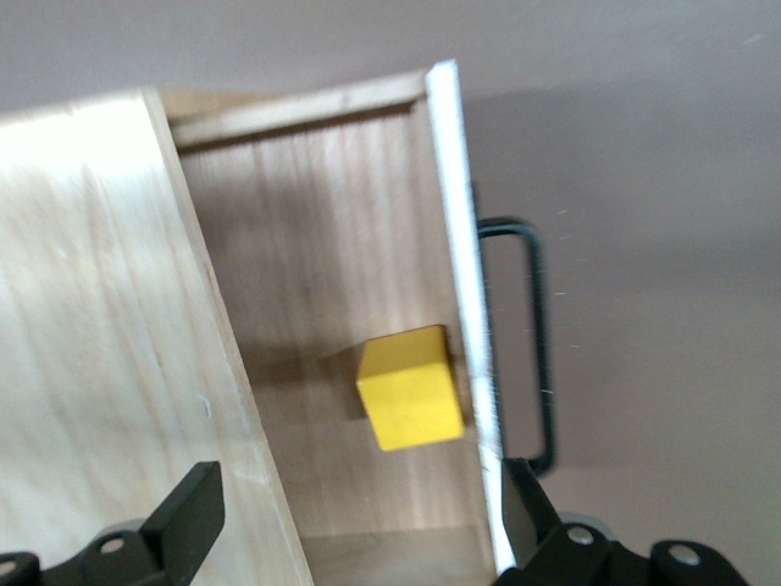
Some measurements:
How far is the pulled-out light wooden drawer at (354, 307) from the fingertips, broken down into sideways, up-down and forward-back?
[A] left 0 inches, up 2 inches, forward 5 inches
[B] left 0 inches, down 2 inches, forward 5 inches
A
